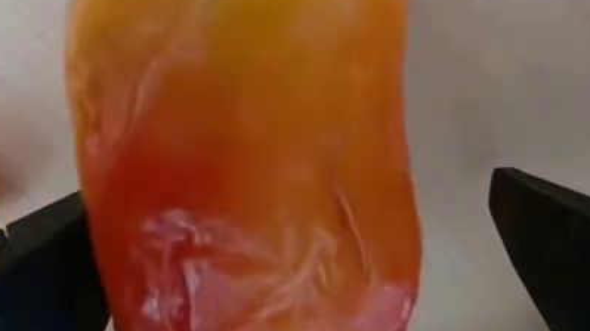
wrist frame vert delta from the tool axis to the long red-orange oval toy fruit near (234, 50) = up by 4 cm
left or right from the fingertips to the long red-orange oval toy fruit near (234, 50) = left
